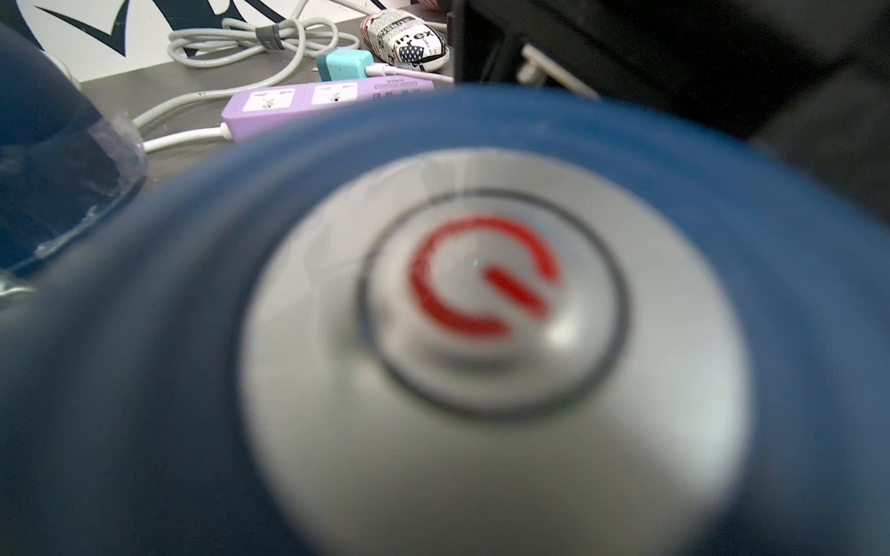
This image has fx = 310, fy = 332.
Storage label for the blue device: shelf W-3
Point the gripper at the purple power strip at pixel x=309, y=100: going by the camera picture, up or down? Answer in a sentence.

Head up to aim at the purple power strip at pixel x=309, y=100.

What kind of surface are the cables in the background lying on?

A flat grey surface

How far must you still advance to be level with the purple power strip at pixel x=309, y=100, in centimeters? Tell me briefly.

Roughly 19.6 cm ahead of the tips.

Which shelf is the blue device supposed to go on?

The blue device should go on shelf W-3.

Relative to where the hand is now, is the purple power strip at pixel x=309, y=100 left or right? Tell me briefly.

The purple power strip at pixel x=309, y=100? left.

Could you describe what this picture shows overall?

A silver round button with a red power symbol fills the middle of the view, set in a blurry, rounded blue surface. Behind it are a light purple power strip, a coiled white cable and a turquoise plug on a grey surface. There is a dark area at the upper right and another blue object at the left edge.

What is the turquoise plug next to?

The turquoise plug is next to the purple power strip.

